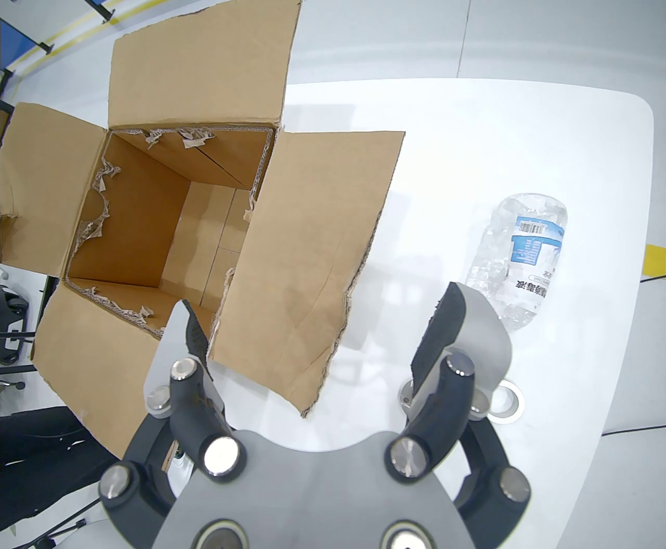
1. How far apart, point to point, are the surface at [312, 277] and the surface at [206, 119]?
219 mm
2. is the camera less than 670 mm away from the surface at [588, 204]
yep
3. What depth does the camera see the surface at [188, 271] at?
465 mm
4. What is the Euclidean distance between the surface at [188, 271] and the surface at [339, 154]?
380 mm
